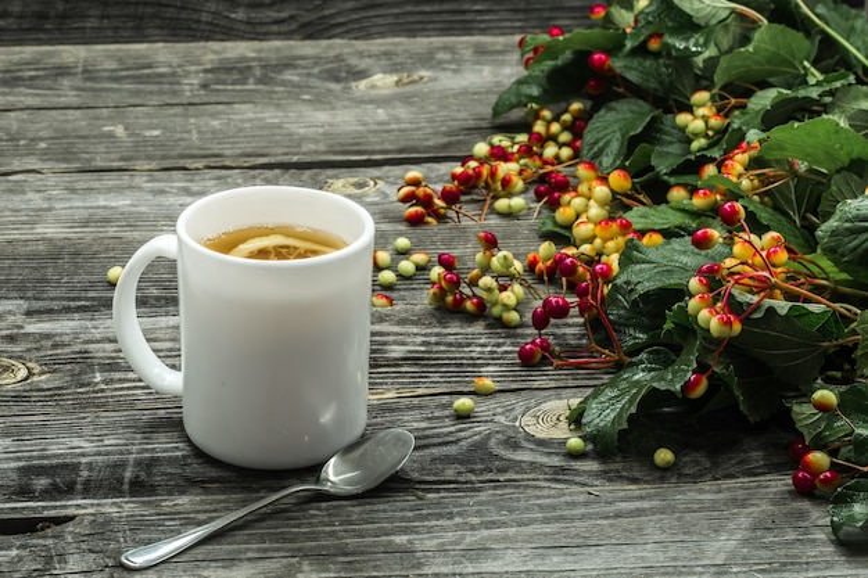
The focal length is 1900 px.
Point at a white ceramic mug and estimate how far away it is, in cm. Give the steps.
Pixel: (264, 330)
Edge pixels: (253, 189), (275, 469)
Span in pixels = sqrt((275 - 253)^2 + (469 - 189)^2) = 281 px
Actual span: about 11.6 cm
Depth = focal length * actual span / span in pixels = 1900 * 11.6 / 281 = 78.4 cm
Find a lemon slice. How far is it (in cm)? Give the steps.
Pixel: (279, 248)
Edge pixels: (229, 251), (334, 248)
Span in pixels = sqrt((334 - 229)^2 + (251 - 248)^2) = 105 px
Actual span: about 4.5 cm
Depth = focal length * actual span / span in pixels = 1900 * 4.5 / 105 = 81.4 cm
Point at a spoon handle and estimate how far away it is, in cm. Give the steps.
Pixel: (200, 532)
Edge pixels: (124, 566), (318, 484)
Span in pixels = sqrt((318 - 124)^2 + (566 - 484)^2) = 211 px
Actual span: about 8.3 cm
Depth = focal length * actual span / span in pixels = 1900 * 8.3 / 211 = 74.7 cm
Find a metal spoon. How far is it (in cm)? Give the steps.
Pixel: (332, 481)
Edge pixels: (124, 564), (415, 442)
Span in pixels = sqrt((415 - 124)^2 + (564 - 442)^2) = 316 px
Actual span: about 13.3 cm
Depth = focal length * actual span / span in pixels = 1900 * 13.3 / 316 = 80.0 cm
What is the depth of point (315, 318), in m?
0.774
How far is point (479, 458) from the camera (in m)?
0.825
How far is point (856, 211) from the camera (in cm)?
84.3
